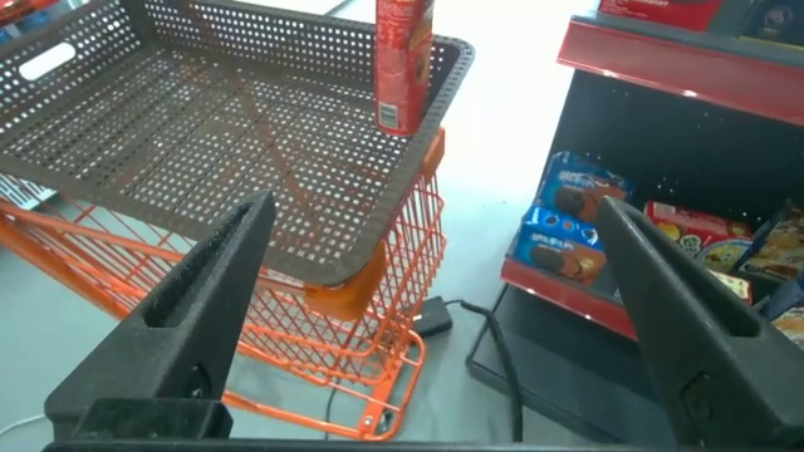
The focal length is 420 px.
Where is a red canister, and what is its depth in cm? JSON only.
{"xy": [406, 63], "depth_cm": 41.8}
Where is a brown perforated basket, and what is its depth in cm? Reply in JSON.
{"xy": [187, 150], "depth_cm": 47.8}
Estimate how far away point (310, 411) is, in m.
1.02
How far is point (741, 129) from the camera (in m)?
0.64
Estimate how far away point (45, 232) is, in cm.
45.3
